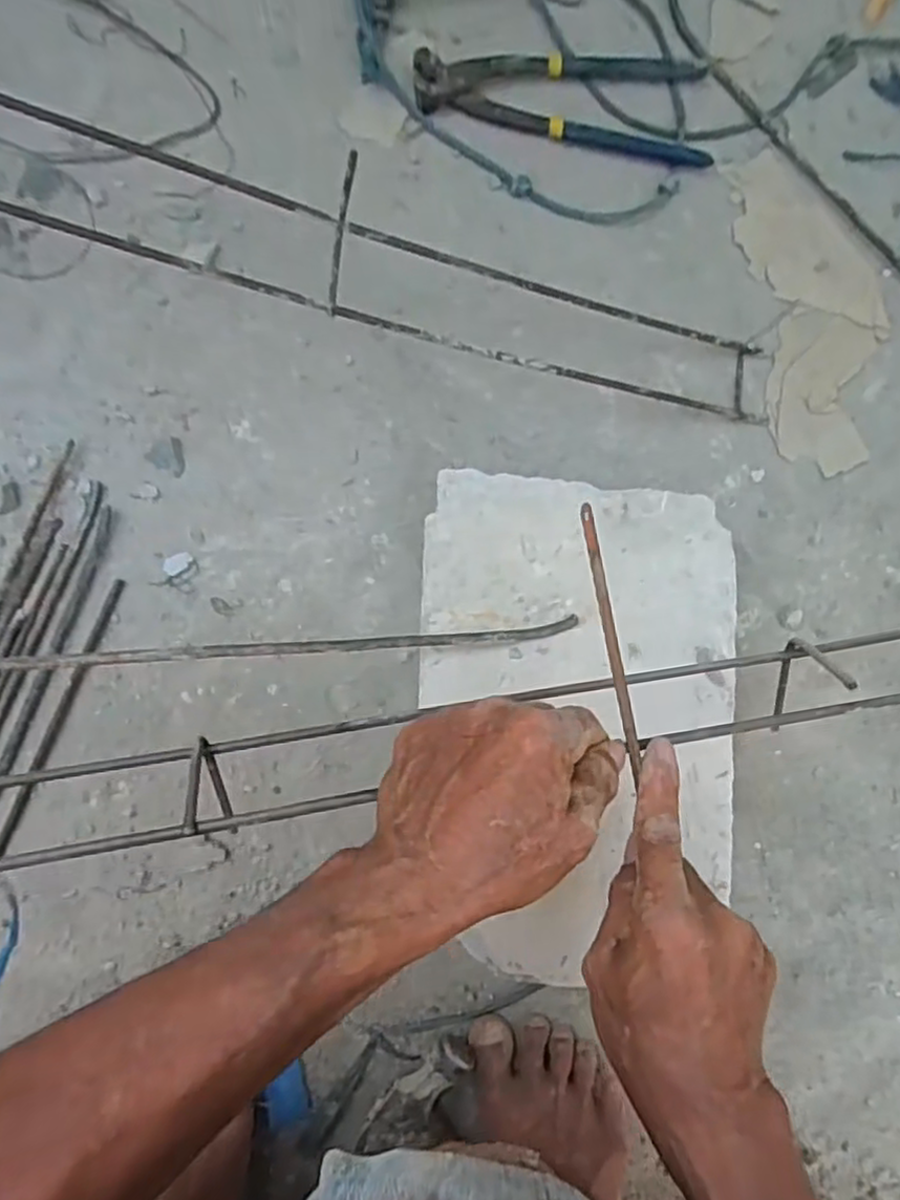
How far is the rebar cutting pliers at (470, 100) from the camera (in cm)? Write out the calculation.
Edges: (412, 60), (706, 74)
Real span across the line of sight ≈ 21.7 cm
Span in pixels = sqrt((706 - 412)^2 + (74 - 60)^2) = 294 px
Focal length ≈ 730 px
Depth = focal length * real span / span in pixels = 730 * 21.7 / 294 = 53.9 cm
